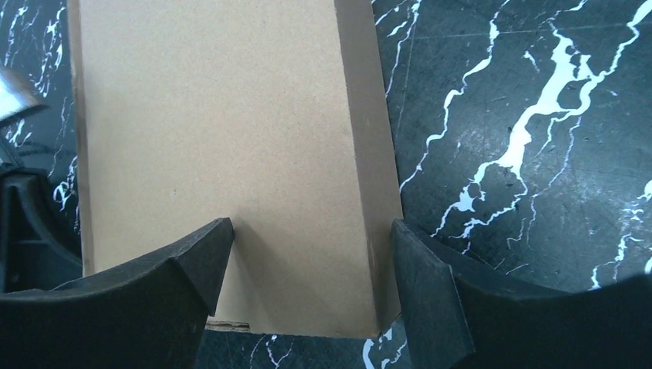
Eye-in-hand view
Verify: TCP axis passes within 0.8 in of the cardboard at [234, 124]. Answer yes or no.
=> No.
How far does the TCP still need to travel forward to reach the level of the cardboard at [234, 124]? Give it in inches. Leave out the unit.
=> 1.5
